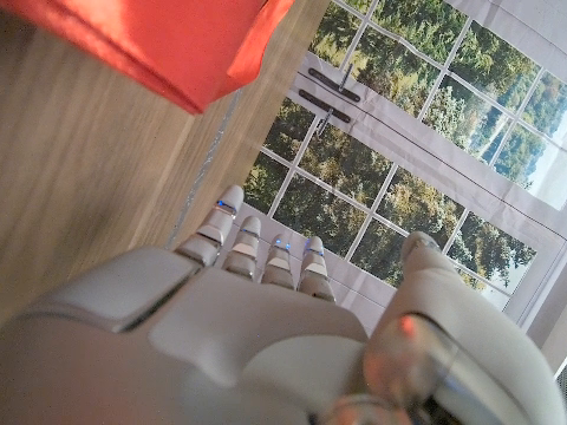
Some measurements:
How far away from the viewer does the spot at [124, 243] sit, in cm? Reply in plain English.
25.5 centimeters or so.

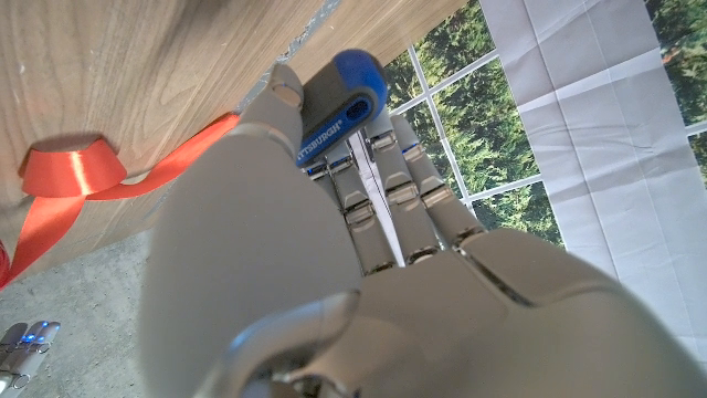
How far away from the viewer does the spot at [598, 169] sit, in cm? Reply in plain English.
36.5 centimeters or so.

